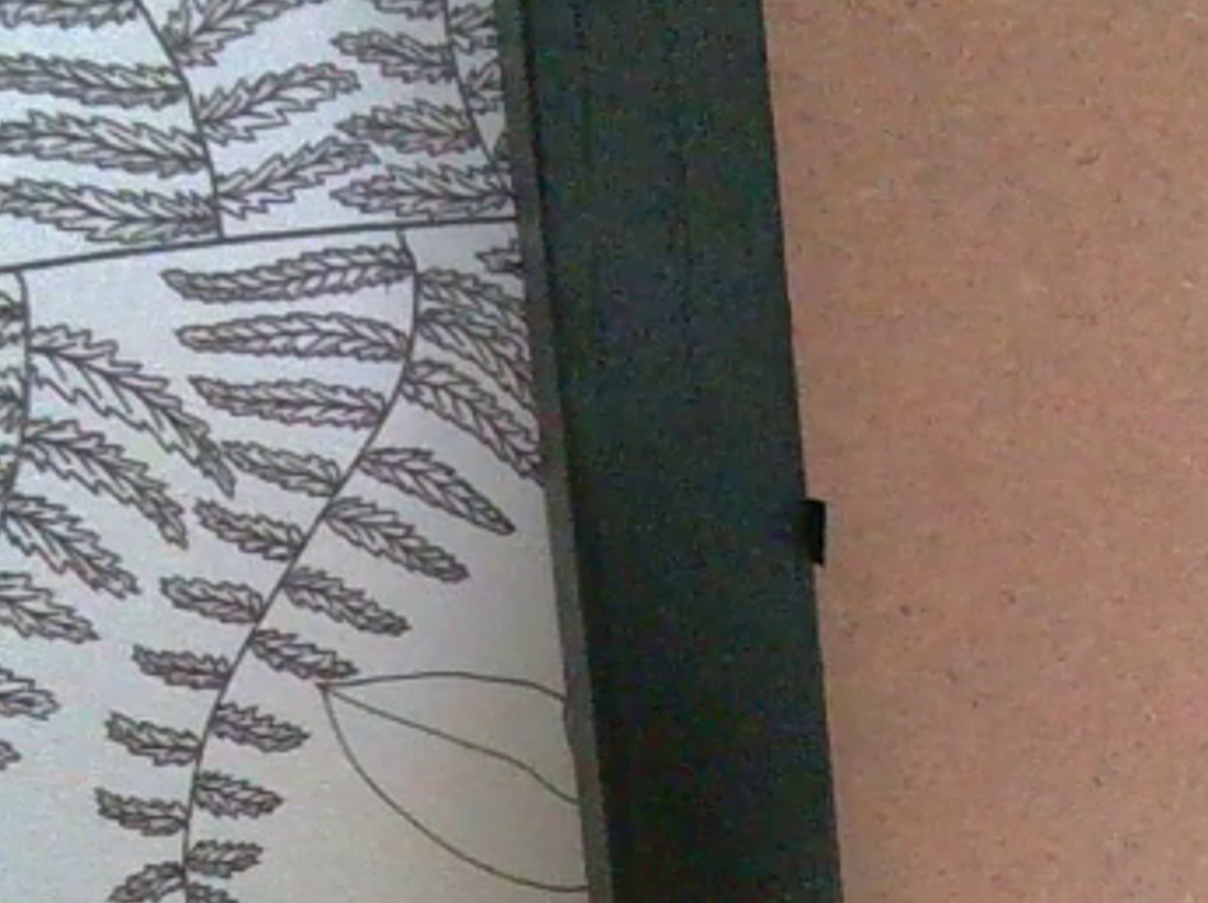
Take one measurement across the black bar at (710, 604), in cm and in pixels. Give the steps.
True span ≈ 1.7 cm
Opposite edges: (567, 619), (811, 595)
Span in the image = √((811 − 567)² + (619 − 595)²) = 245 px
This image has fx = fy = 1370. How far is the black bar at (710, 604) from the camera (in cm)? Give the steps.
Depth = focal length × true span / span in the image = 1370 × 1.7 / 245 = 9.5 cm
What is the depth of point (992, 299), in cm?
10.5
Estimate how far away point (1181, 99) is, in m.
0.11
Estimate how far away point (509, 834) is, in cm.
10.0
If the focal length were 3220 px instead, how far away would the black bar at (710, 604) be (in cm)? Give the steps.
Depth = focal length × true span / span in the image = 3220 × 1.7 / 245 = 22.3 cm
